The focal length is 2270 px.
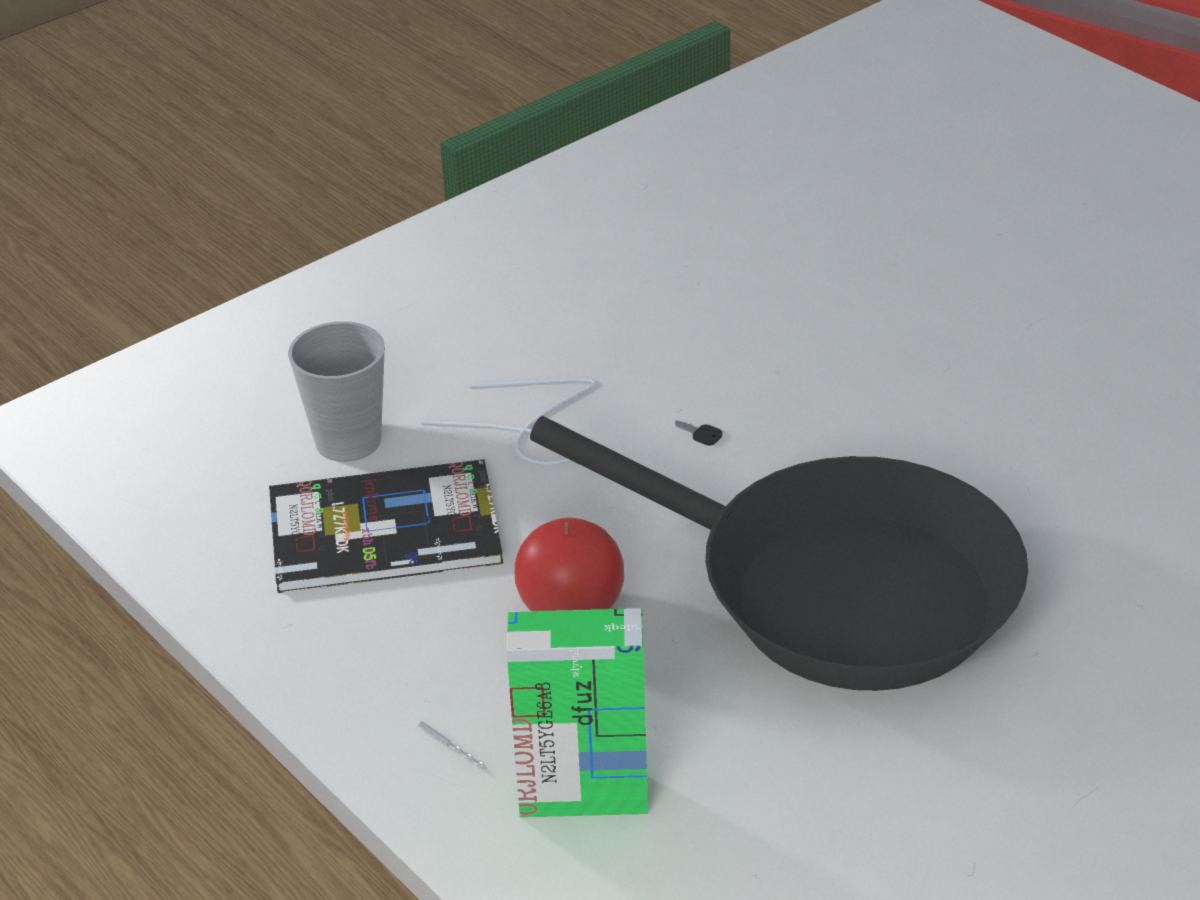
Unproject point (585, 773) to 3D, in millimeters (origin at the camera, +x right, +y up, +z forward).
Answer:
(-10, -219, 1537)

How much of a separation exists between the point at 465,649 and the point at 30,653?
59.46 inches

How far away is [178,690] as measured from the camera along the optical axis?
2.984 m

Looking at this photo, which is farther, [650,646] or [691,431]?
[691,431]

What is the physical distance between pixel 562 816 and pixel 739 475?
1.281ft

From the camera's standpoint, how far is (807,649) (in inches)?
66.13

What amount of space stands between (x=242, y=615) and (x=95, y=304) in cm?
205.8

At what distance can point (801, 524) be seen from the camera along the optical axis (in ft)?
5.864

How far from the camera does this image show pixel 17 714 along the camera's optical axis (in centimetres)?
295.9

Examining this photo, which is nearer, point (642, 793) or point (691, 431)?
point (642, 793)

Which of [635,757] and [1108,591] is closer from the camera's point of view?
[635,757]

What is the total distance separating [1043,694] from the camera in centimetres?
164.1

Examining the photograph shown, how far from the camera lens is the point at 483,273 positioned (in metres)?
2.085

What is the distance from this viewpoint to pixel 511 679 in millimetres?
1481

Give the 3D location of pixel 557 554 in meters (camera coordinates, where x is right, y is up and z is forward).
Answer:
(-0.031, -0.077, 1.668)

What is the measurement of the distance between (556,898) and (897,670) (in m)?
0.296

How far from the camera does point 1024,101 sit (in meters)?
2.295
